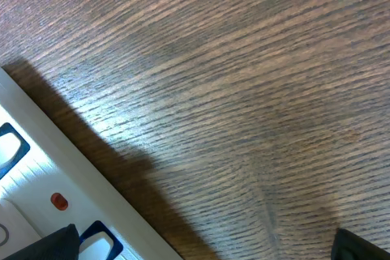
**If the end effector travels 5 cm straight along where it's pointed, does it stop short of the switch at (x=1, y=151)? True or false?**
False

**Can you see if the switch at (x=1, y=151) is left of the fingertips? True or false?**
True

